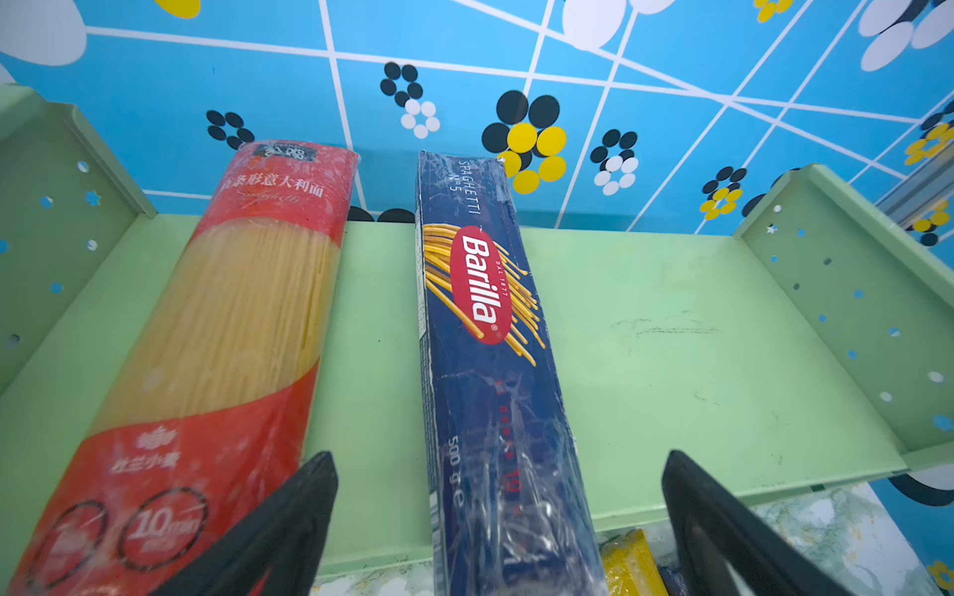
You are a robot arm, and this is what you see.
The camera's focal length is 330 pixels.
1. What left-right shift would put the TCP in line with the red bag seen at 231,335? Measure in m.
Left 0.122 metres.
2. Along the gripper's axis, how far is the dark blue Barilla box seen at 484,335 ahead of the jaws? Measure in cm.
7.3 centimetres.
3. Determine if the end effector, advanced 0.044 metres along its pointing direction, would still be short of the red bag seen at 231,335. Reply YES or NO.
YES.
